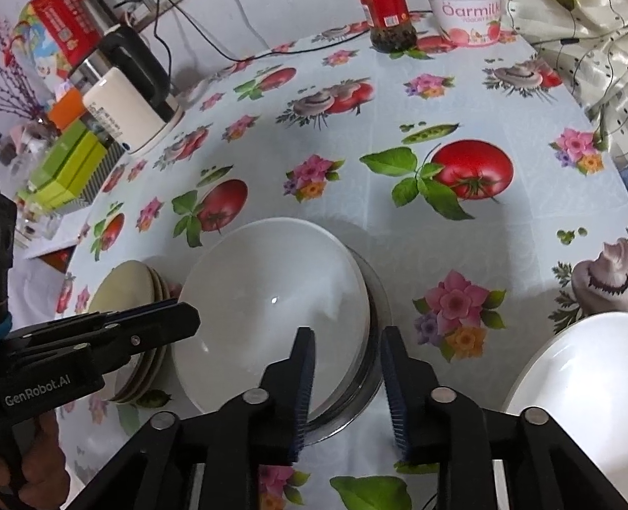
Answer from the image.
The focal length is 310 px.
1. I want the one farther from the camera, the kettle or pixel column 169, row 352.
The kettle.
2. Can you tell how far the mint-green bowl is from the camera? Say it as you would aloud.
Not visible.
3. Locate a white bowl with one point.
column 269, row 312
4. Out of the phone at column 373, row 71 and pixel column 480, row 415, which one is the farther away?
Not in frame.
